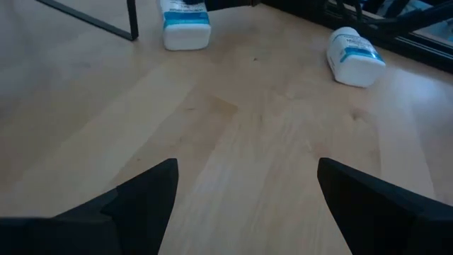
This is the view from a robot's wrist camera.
Edge to edge, the bottle seen at (354, 59) spans 0.059 meters.
The blue-striped label seen at (175, 18) and the bottle seen at (354, 59) are 0.208 meters apart.
By my estimate, the bottle seen at (354, 59) is 0.264 meters from the camera.
The range from the camera to the blue-striped label seen at (175, 18) is 0.244 meters.
